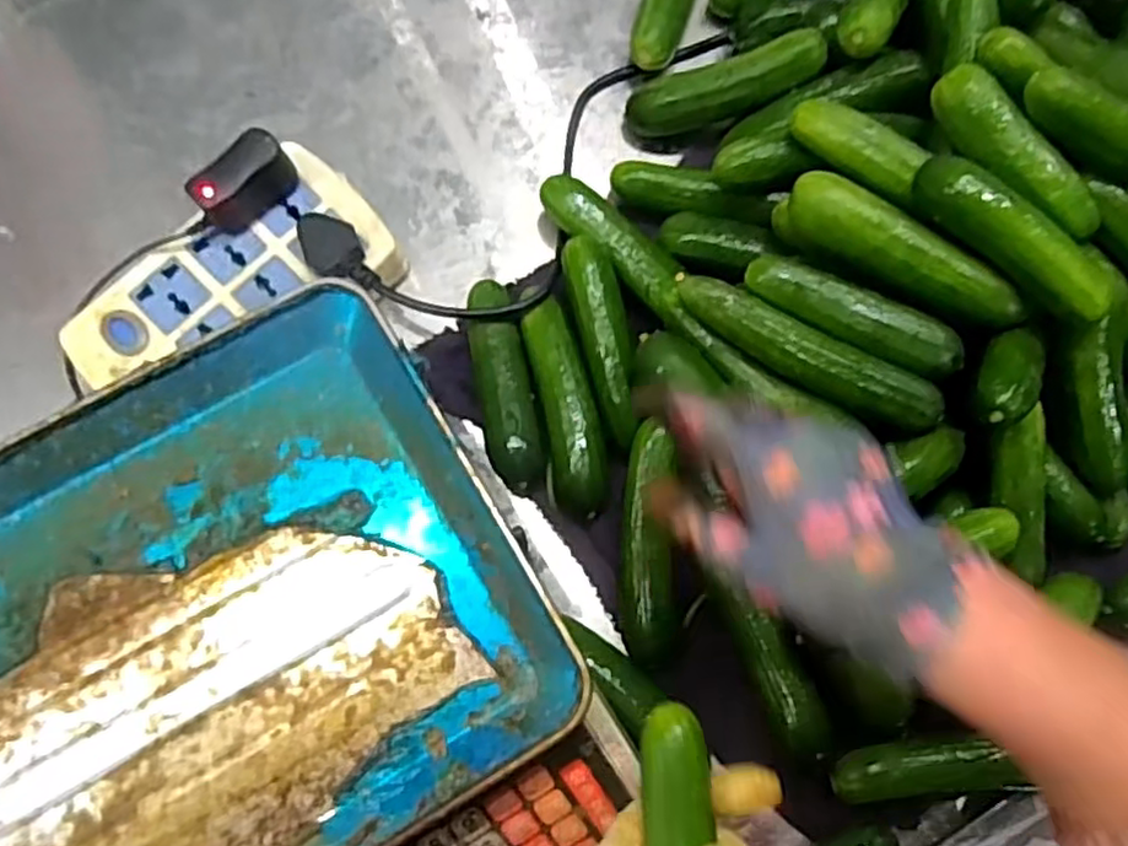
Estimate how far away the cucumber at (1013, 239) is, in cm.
39.6
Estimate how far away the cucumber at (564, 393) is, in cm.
46.3
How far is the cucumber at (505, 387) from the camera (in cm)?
46.0
